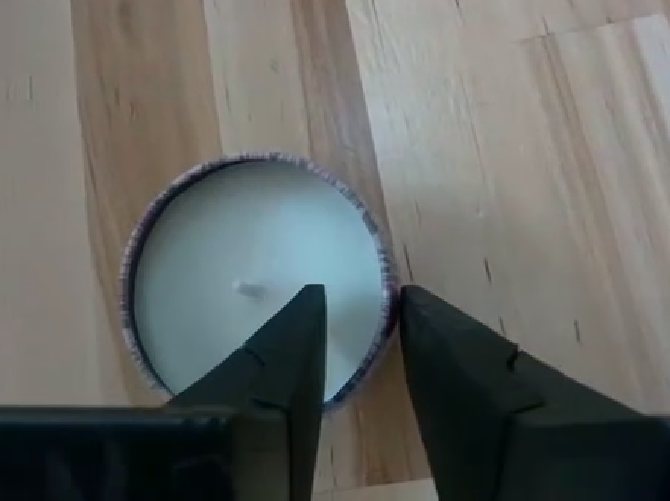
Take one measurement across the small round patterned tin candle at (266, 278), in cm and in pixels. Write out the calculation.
Actual size ≈ 6.0 cm
Edge pixels: (124, 263), (396, 293)
Apparent size = sqrt((396 - 124)^2 + (293 - 263)^2) = 274 px
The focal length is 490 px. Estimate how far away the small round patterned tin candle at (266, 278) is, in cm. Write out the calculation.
Distance from the camera = focal length * actual size / apparent size = 490 * 6.0 / 274 = 10.7 cm
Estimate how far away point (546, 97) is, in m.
0.139
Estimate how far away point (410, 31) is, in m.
0.147
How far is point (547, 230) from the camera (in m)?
0.133
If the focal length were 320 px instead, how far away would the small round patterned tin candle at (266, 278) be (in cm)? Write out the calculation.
Distance from the camera = focal length * actual size / apparent size = 320 * 6.0 / 274 = 7.0 cm
